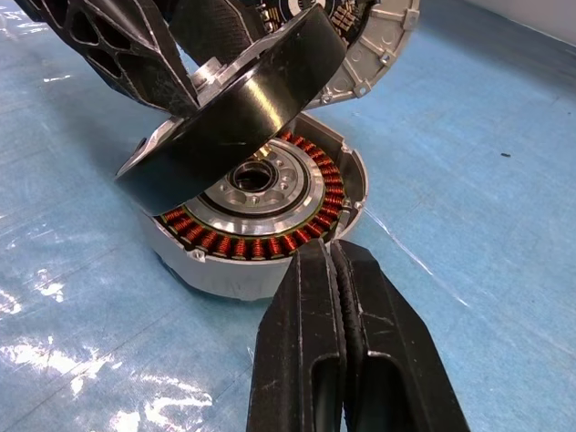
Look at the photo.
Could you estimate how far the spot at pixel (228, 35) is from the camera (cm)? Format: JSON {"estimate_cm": 13.0}
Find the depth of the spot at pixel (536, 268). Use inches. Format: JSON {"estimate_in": 7.5}
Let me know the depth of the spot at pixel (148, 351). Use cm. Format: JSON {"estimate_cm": 13.7}
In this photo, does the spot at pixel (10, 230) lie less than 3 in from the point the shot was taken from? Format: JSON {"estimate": false}
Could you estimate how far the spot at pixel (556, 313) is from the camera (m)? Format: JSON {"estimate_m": 0.173}
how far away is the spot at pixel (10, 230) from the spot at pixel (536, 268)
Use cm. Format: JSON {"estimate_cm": 26.2}
